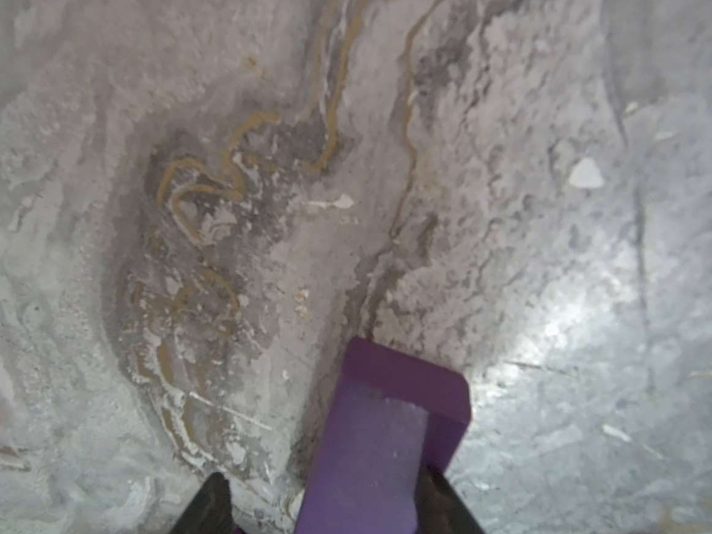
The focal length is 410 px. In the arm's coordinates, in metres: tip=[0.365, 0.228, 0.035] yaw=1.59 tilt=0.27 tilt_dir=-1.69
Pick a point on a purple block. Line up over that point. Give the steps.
Purple block: at (376, 459)
Where the gripper would land: (339, 468)
Error right in the picture ~ 0.008 m
Error up in the picture ~ 0.006 m
Picture right, in the arm's axes = (cos(yaw), sin(yaw)) = (cos(1.59), sin(1.59)) = (-0.019, 1.000)
Picture up, in the arm's axes = (-sin(yaw), cos(yaw)) = (-1.000, -0.019)
Move = error right * picture right + error up * picture up = 0.008 * (-0.019, 1.000) + 0.006 * (-1.000, -0.019) = (-0.006, 0.008) m
New position = tip + move = (0.365, 0.228) + (-0.006, 0.008) = (0.359, 0.236) m
Length of the move = sqrt((-0.006)**2 + 0.008**2) = 0.010 m
Lined up before the move (within 0.02 m)? 0.010 < 0.02, so yes
